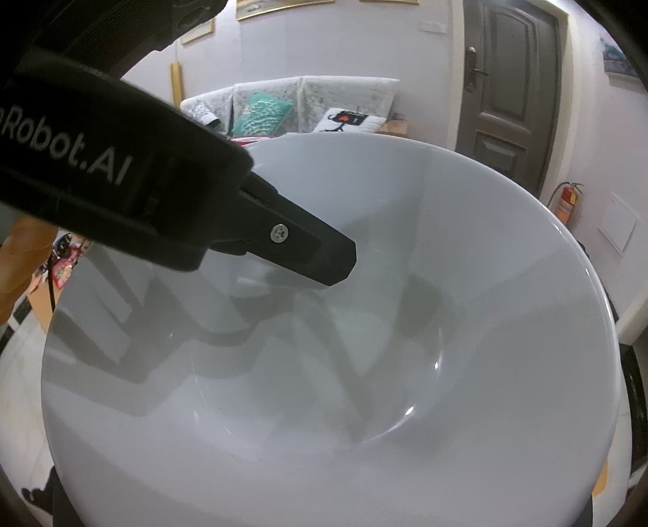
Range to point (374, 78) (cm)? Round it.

Maybe 122 cm.

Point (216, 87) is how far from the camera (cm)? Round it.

Its depth is about 156 cm.

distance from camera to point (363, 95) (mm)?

Point (363, 95) sits about 1292 mm away.

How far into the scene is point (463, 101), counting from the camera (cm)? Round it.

131 cm or so.

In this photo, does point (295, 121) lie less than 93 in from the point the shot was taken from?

Yes

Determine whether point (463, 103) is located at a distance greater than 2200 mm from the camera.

No

